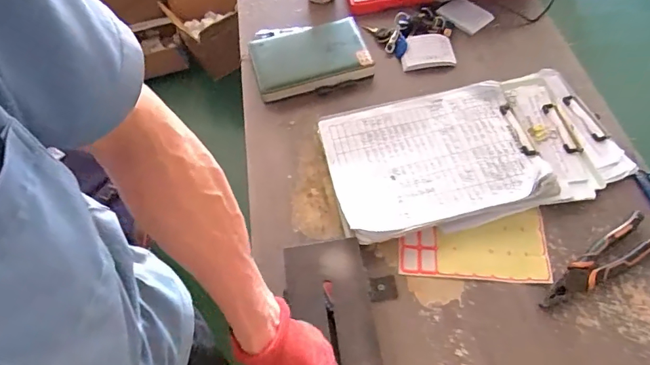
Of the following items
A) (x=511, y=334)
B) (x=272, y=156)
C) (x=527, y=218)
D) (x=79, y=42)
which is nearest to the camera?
(x=79, y=42)

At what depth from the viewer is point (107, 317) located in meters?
0.29

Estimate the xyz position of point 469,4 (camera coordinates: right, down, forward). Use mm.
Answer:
(264, -325, 823)

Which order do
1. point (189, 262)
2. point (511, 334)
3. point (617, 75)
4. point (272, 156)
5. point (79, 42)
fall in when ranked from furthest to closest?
point (617, 75), point (272, 156), point (511, 334), point (189, 262), point (79, 42)

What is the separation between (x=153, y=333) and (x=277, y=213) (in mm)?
282

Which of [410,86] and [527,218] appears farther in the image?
[410,86]

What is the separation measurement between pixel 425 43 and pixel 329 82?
0.605 feet

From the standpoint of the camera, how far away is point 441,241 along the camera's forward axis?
0.63 m

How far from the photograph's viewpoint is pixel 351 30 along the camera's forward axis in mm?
815

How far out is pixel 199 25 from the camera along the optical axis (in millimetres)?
1578

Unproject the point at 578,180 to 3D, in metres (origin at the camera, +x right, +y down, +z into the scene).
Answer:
(0.357, -0.003, 0.644)

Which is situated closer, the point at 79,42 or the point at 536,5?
the point at 79,42

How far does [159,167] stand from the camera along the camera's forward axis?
352 millimetres

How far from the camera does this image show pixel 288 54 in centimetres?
81.9

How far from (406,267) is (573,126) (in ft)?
1.12

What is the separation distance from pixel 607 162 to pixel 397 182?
302 millimetres

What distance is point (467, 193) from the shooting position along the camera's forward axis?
631 mm

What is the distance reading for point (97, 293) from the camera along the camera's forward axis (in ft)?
0.91

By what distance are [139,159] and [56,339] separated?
0.14 metres

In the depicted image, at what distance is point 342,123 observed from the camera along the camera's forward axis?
71.0 centimetres

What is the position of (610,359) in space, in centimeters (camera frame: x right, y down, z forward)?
(33.5, 20.7, 54.2)

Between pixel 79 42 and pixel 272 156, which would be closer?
pixel 79 42

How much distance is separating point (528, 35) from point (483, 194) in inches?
14.00
